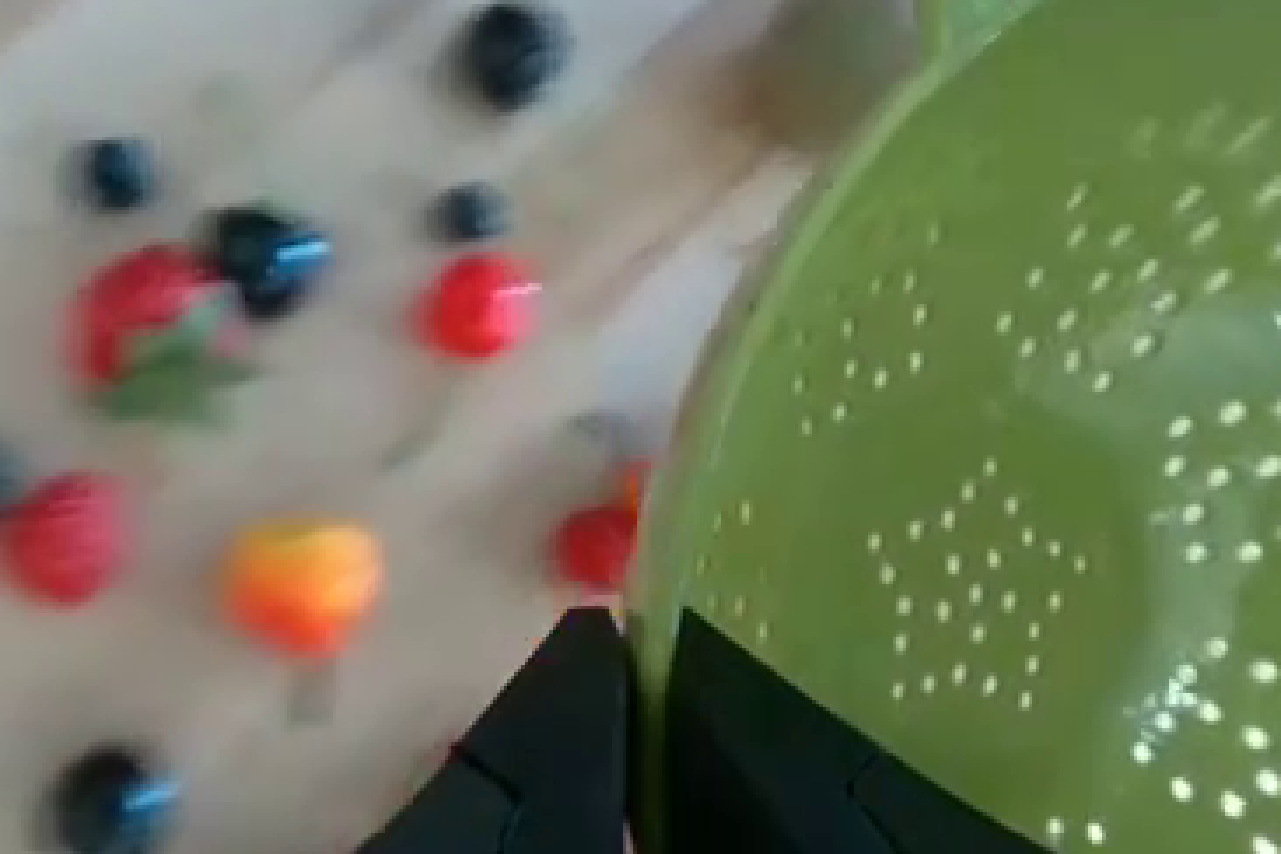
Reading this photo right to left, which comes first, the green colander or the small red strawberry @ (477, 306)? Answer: the green colander
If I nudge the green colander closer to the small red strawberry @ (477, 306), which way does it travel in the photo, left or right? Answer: left
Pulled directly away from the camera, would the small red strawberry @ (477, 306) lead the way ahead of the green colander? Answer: yes
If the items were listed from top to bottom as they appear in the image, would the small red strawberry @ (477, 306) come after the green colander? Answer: no
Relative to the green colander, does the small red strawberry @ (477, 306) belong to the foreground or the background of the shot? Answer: the background
